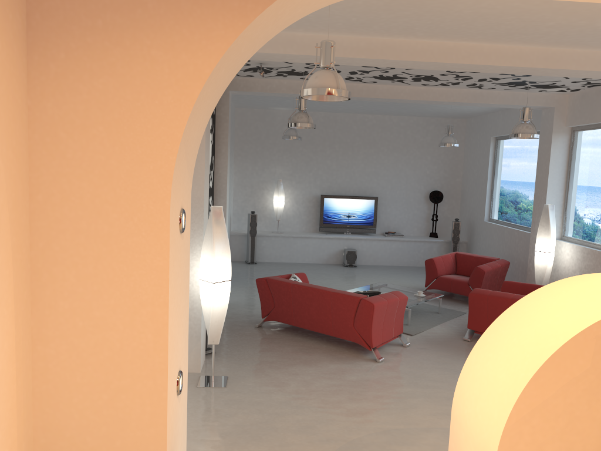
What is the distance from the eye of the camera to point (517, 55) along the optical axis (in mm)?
5294

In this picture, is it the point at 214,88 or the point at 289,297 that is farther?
the point at 289,297

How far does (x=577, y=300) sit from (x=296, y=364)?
3.95 m

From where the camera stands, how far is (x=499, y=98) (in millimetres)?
8141

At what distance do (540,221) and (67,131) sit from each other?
7.69m

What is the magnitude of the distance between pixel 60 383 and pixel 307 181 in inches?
419

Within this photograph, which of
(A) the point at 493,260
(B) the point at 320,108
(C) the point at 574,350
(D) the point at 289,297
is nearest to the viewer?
(C) the point at 574,350

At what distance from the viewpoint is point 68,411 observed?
77.4 inches

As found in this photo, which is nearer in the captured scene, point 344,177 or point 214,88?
point 214,88

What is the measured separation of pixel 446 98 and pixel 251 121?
5.34 meters

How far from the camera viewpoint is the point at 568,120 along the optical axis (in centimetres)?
817

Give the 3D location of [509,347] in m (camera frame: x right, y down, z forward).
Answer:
(0.92, 0.54, 2.30)

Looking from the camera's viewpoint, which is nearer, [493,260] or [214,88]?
[214,88]

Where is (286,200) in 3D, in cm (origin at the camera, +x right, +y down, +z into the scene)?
(-33, -60, 1243)

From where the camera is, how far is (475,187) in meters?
11.8

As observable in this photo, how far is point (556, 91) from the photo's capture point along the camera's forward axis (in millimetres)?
7922

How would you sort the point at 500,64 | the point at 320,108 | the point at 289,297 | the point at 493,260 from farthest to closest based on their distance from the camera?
the point at 320,108, the point at 493,260, the point at 289,297, the point at 500,64

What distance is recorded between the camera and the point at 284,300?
264 inches

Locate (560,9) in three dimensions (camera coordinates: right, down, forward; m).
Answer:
(2.04, -1.69, 4.07)

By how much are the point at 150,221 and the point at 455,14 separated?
350 cm

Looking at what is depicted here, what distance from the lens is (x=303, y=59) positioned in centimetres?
537

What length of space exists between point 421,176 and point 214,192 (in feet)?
20.4

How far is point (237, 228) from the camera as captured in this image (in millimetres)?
12440
